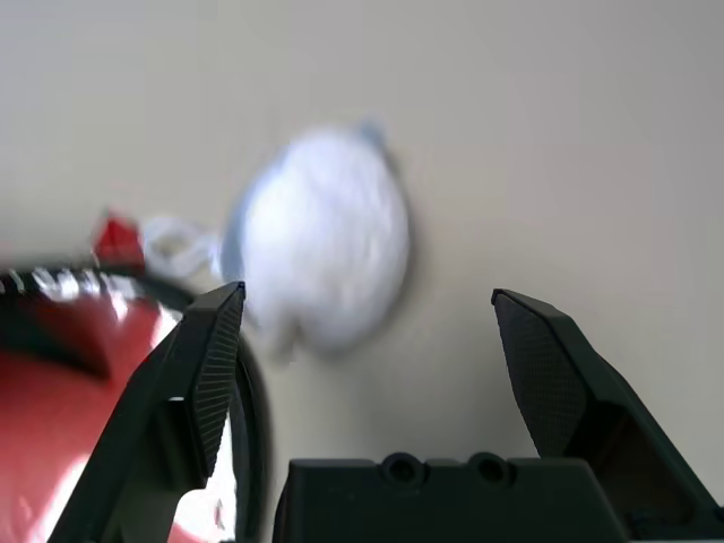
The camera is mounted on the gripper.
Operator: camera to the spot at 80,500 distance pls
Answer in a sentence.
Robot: The depth at the spot at 80,500 is 2.4 inches.
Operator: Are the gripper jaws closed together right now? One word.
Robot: No
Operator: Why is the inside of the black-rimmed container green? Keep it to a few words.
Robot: It's not green, it's red.
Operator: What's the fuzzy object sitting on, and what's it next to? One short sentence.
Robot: It's on the pale surface, next to the red container with a black rim.
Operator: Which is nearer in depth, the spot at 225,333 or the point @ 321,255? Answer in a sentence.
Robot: Checking the spot at 225,333 against the point @ 321,255, the one with less depth is the spot at 225,333.
